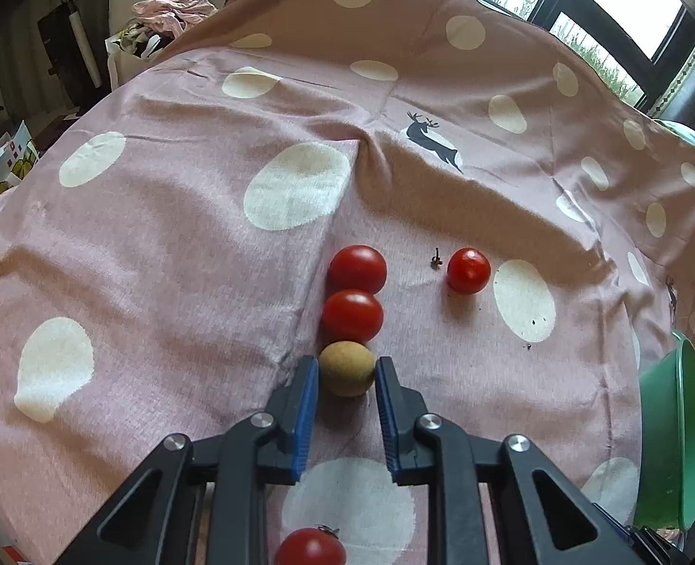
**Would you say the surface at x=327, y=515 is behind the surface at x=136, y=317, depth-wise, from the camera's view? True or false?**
False.

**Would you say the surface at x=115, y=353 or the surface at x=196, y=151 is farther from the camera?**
The surface at x=196, y=151.

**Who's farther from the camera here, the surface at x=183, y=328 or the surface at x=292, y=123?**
The surface at x=292, y=123.

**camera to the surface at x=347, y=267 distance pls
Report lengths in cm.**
14.2 cm.

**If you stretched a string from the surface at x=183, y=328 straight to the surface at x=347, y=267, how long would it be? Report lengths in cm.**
8.4 cm.

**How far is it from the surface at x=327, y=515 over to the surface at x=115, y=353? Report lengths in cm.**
12.8 cm.

